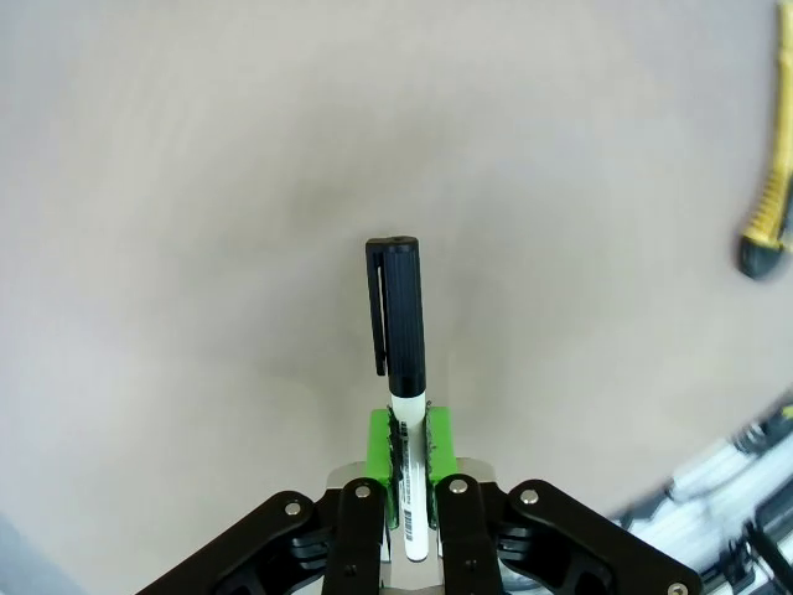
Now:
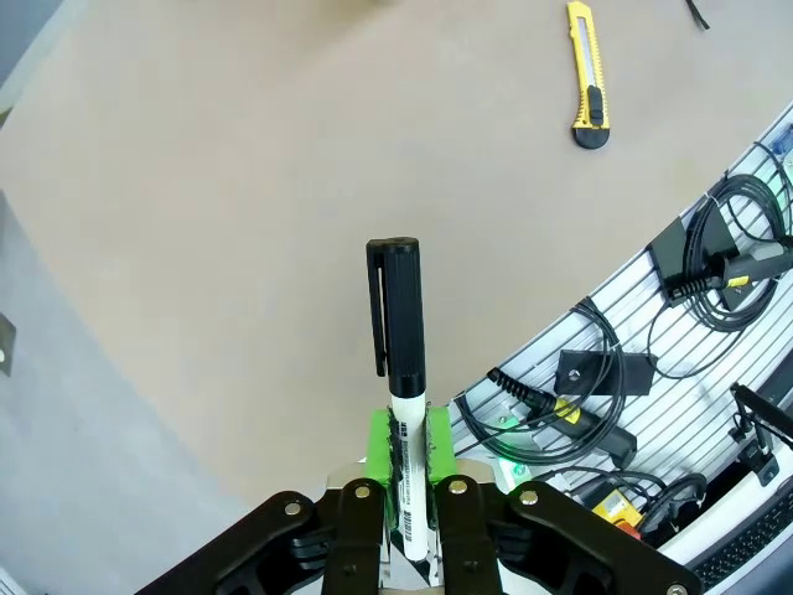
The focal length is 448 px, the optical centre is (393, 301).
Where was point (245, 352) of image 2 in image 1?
[103, 502]
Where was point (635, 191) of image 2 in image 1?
[775, 348]
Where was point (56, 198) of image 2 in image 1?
out of view
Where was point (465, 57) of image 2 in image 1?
[594, 35]
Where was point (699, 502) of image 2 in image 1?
out of view
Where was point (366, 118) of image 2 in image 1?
[341, 126]
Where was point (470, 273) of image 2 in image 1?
[495, 466]
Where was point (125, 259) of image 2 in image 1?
out of view
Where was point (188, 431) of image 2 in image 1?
[49, 553]
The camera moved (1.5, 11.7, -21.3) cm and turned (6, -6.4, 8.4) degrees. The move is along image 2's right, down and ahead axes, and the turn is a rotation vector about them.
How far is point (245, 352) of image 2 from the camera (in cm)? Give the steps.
Match in image 1: (103, 502)
Lens distortion: too large to triangulate
Depth by eye: about 42.8 cm
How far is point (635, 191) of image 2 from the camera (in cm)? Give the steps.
Match in image 1: (775, 348)
Lens distortion: too large to triangulate
Depth by eye: about 37.8 cm
